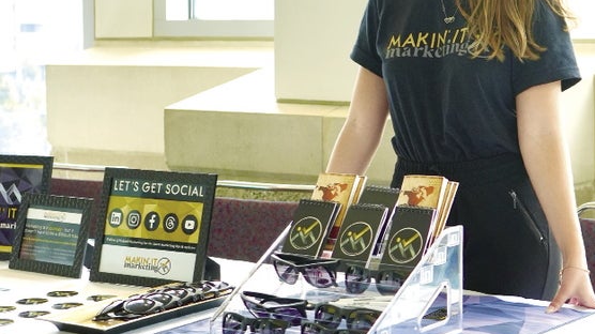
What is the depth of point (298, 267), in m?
1.73
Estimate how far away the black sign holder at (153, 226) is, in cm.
203.3
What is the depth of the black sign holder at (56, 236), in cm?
219.1
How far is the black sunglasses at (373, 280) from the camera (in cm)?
166.9
